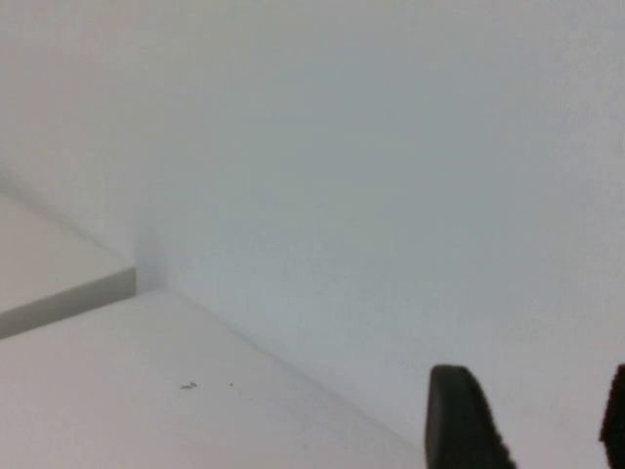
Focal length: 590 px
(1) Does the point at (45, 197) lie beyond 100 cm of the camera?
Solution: No
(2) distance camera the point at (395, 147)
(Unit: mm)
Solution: 378 mm
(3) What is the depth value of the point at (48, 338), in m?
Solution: 0.512 m
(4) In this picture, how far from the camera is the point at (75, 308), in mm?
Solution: 582 mm
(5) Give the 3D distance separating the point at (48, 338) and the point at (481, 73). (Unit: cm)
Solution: 40.7 cm
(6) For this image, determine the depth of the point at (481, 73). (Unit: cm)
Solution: 32.8 cm
